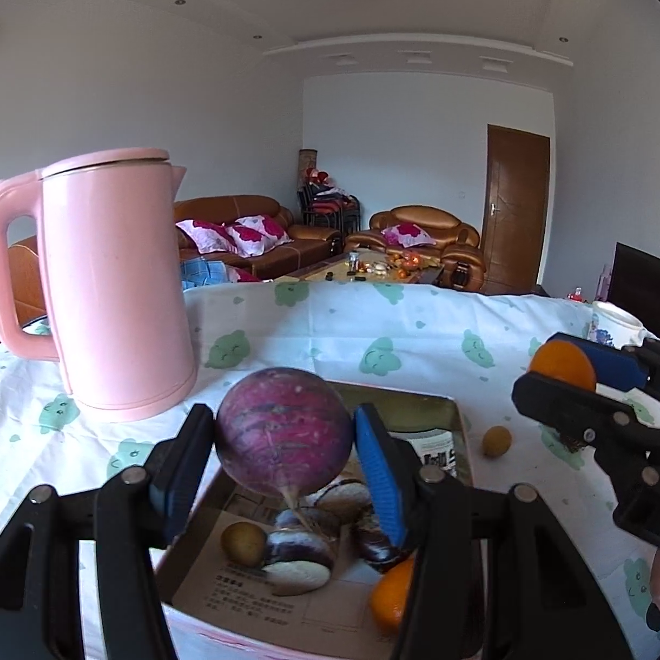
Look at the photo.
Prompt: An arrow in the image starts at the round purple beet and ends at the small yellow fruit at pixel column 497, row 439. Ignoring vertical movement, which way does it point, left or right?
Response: right

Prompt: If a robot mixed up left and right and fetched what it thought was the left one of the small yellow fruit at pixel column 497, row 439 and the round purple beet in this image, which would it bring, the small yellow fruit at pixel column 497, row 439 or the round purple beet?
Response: the small yellow fruit

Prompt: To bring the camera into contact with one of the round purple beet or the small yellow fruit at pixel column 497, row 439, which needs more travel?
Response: the small yellow fruit

